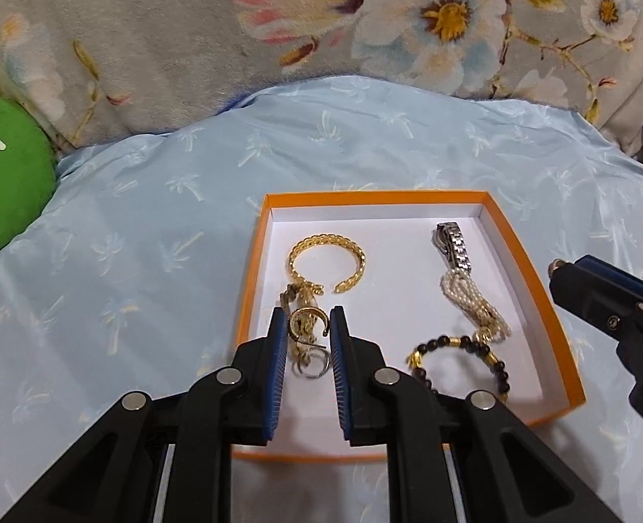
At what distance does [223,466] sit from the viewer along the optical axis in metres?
0.049

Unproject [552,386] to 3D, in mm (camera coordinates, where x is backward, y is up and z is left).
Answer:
(-160, -89, -157)

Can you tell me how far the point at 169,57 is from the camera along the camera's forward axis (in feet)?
0.989

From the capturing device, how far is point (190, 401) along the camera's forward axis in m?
0.064

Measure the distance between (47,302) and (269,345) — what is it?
0.889 ft

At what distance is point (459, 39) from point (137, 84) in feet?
1.431

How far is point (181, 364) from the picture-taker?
0.191 meters

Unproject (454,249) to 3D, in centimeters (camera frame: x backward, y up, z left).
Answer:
(-23.9, 0.8, -10.7)

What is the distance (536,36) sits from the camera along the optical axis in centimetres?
28.5

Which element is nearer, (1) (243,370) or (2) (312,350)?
(1) (243,370)

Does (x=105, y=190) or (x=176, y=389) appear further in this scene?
(x=105, y=190)

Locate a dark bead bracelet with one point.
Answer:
(461, 352)

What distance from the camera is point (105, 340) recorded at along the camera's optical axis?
197mm

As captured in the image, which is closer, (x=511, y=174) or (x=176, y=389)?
(x=176, y=389)

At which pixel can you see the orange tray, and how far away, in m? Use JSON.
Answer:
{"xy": [525, 260], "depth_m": 0.208}

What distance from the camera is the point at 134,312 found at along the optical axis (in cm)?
21.6

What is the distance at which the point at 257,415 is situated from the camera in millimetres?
67

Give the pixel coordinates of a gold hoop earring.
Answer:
(305, 323)

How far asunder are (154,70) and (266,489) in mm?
448

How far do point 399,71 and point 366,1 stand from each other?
0.360 ft
